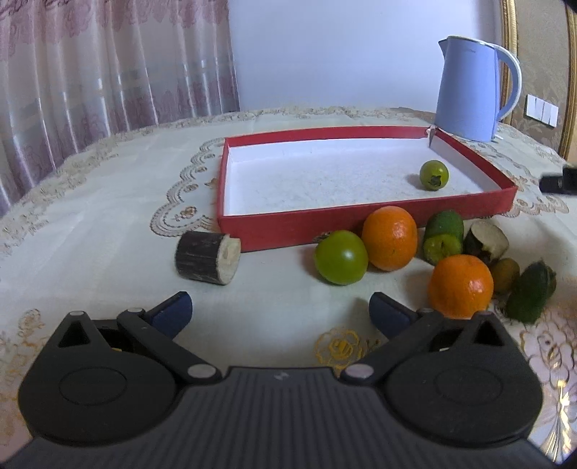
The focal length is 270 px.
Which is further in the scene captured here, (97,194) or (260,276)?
(97,194)

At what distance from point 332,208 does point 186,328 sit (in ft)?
0.403

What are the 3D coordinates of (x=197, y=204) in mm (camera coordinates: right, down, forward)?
(-86, -25, 267)

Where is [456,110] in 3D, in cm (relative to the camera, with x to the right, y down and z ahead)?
(37.1, -24.8, 43.9)

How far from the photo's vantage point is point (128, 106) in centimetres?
79.9

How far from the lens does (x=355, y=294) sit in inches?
6.45

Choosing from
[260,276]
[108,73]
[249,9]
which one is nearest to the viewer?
[260,276]

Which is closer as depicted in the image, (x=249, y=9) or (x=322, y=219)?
(x=322, y=219)

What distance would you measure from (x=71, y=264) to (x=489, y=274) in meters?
0.332

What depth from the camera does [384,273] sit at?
6.93 inches

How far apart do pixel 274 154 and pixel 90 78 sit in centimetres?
74.2

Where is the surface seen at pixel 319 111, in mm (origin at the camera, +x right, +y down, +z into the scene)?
(88, -267, 570)

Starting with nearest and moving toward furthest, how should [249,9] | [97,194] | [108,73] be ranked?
[97,194] → [108,73] → [249,9]

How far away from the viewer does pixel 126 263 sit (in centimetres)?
19.6

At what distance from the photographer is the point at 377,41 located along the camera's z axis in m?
0.862

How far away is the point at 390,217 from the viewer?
16.5 cm

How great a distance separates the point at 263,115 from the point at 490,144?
51.0cm

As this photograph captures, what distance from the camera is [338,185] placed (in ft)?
0.902

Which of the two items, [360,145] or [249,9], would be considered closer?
[360,145]

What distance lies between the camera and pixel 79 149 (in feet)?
2.227

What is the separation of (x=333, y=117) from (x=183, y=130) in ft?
1.054

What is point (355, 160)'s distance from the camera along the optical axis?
325 millimetres

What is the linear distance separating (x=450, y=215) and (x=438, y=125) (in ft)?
1.485
